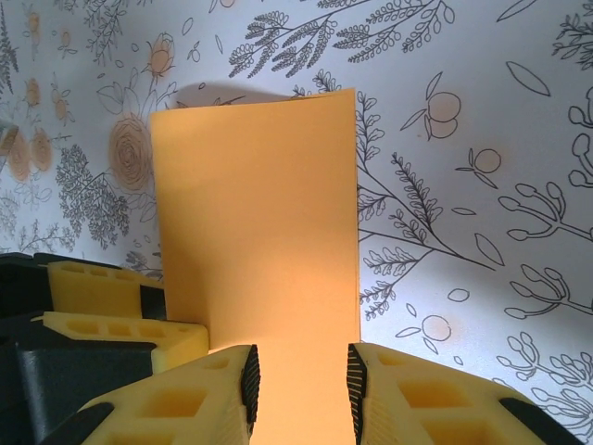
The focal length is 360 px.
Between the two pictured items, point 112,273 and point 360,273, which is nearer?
point 360,273

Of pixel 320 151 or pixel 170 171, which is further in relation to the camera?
pixel 170 171

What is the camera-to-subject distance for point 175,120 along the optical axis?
15.1 cm

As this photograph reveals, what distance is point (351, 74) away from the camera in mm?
121

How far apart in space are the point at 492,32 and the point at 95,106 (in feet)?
0.67

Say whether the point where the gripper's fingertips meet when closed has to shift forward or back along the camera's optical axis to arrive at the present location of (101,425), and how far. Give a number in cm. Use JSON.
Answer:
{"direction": "back", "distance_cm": 3.7}

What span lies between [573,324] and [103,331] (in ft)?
0.47

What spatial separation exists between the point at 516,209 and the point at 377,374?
0.06 m

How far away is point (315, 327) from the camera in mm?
141

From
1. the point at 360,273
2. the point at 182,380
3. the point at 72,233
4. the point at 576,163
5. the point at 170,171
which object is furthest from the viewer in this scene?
the point at 72,233

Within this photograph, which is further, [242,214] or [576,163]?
[242,214]

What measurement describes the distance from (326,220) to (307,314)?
0.126ft

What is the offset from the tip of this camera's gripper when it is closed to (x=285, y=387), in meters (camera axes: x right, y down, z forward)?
(-0.007, 0.033, 0.057)

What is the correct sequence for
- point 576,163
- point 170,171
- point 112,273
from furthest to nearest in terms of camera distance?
point 112,273 > point 170,171 > point 576,163

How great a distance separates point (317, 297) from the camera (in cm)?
13.8

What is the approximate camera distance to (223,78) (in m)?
0.15

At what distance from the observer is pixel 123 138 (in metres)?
0.20

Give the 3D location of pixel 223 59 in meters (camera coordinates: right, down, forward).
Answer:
(-0.032, -0.068, 0.151)

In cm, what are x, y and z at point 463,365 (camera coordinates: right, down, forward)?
(5.2, 4.6, 11.4)

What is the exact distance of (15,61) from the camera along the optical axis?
0.836 ft

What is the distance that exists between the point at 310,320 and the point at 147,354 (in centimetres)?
5.9

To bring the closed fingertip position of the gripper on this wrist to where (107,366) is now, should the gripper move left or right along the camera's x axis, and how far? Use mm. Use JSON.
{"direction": "left", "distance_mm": 61}

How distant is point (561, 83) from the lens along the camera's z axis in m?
0.09

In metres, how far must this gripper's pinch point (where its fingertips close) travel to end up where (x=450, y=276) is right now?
0.05

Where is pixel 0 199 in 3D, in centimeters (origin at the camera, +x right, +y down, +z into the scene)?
(-25.6, -1.9, 30.6)

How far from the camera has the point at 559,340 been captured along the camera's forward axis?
0.10 meters
